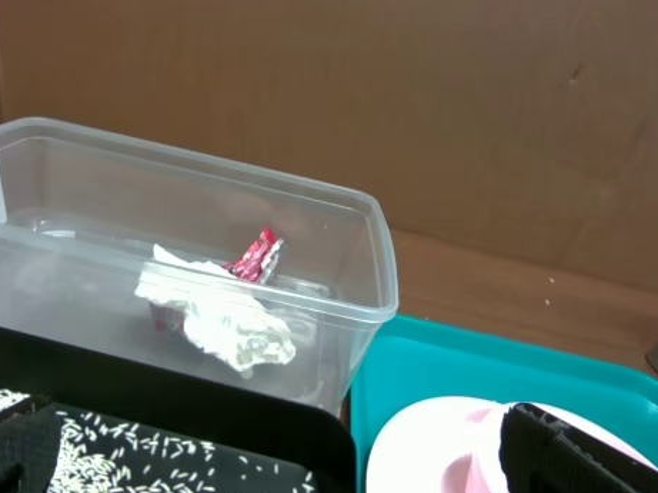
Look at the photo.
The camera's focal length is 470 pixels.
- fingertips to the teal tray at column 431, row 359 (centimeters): 32.9
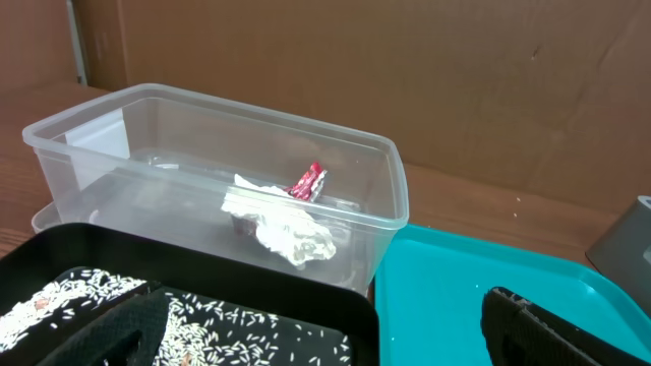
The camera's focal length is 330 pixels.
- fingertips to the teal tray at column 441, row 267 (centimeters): 32.0
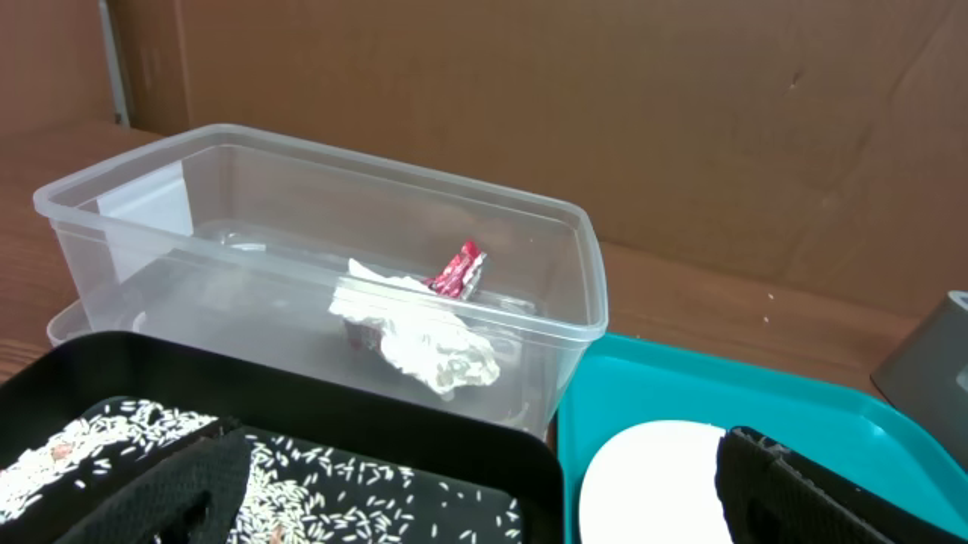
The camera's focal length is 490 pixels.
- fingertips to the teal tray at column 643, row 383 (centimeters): 32.7
